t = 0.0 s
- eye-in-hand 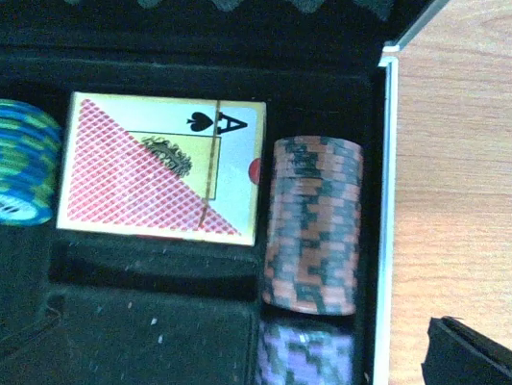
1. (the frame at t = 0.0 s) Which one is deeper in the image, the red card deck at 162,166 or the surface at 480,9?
The surface at 480,9 is more distant.
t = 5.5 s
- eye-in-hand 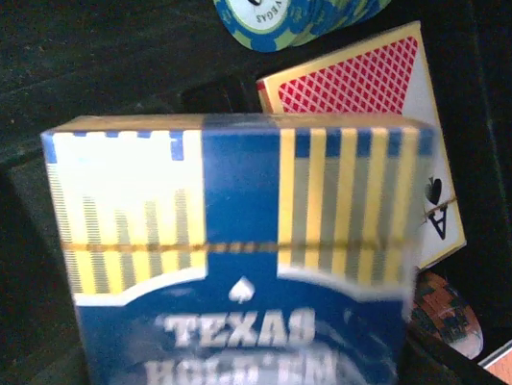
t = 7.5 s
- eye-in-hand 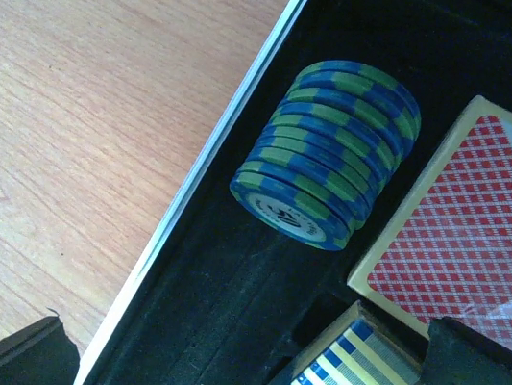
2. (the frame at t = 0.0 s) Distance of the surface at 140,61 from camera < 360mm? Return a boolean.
true
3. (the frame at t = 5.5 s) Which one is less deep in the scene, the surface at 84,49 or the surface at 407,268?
The closer one is the surface at 407,268.
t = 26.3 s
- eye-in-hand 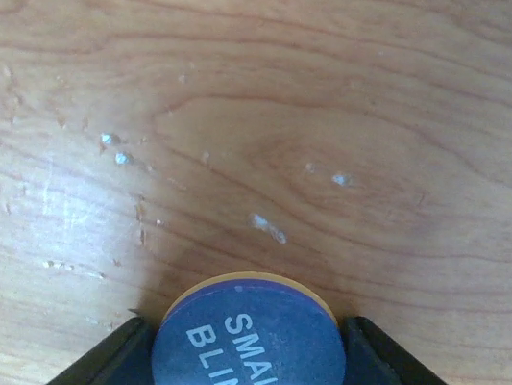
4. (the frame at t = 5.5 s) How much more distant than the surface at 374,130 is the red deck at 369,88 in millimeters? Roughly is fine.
Close to 70mm.
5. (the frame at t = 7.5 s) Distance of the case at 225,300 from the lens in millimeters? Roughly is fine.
Depth: 133mm.
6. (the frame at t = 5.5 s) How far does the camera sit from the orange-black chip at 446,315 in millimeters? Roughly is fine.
The orange-black chip at 446,315 sits about 144mm away.
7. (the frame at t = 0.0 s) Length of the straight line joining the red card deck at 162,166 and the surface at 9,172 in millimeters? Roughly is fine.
Close to 64mm.
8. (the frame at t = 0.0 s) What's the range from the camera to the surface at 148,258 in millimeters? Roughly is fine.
Estimated at 175mm.
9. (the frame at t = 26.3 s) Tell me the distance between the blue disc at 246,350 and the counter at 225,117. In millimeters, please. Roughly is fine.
It's about 51mm.
